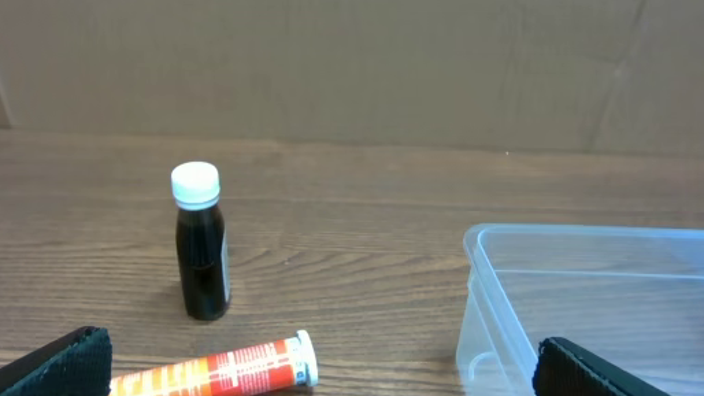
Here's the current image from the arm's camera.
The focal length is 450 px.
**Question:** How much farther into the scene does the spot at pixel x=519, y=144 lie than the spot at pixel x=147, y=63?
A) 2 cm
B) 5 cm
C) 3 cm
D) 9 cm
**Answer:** D

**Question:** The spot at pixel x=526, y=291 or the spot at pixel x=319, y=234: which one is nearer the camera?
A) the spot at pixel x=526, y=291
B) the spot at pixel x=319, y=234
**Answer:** A

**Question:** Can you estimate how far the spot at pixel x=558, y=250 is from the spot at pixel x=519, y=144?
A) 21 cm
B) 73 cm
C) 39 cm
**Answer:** C

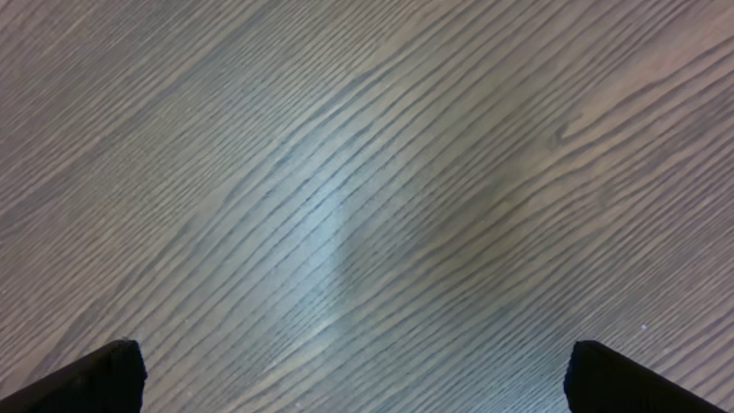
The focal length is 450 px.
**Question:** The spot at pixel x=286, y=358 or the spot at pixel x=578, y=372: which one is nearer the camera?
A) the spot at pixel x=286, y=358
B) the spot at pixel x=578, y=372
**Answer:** B

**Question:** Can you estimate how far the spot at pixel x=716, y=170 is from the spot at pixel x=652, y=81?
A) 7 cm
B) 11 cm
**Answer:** A

